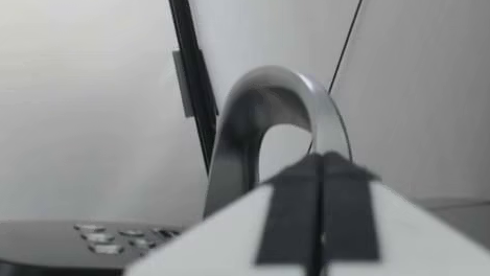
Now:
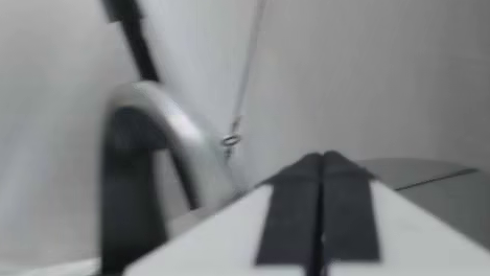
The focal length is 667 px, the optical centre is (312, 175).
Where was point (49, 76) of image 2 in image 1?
[126, 160]
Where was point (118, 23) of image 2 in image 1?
[194, 118]
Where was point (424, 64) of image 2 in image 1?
[467, 129]
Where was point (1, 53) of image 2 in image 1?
[88, 136]
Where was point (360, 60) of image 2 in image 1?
[412, 132]
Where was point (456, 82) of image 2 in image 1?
out of view
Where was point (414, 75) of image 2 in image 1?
[458, 140]
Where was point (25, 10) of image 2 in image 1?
[116, 101]
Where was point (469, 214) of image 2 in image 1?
out of view
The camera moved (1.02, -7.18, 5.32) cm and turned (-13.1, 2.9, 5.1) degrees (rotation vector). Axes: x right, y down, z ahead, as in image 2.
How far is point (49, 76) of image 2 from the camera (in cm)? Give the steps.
Match in image 1: (126, 160)
Lens distortion: small
Without the rotation = (126, 160) rotated by (13.1, -2.9, -5.1) degrees = (75, 22)
Disparity in y = 22 - 76 = -54 px
Pixels from centre = 22 - 175 = -153 px
Depth = (focal length * move down - pixels from centre * move ahead) / disparity = (667 * (-7.18) - (-153) * 5.32) / (-54) = (-4789.06 - (-813.96)) / (-54) = -3975.1 / (-54) = 73.6 cm
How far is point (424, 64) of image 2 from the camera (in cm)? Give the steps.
Match in image 1: (467, 129)
Lens distortion: small
Without the rotation = (467, 129) rotated by (13.1, -2.9, -5.1) degrees = (426, -41)
Disparity in y = -41 - 64 = -105 px
Pixels from centre = -41 - 175 = -216 px
Depth = (focal length * move down - pixels from centre * move ahead) / disparity = (667 * (-7.18) - (-216) * 5.32) / (-105) = (-4789.06 - (-1149.12)) / (-105) = -3639.94 / (-105) = 34.7 cm
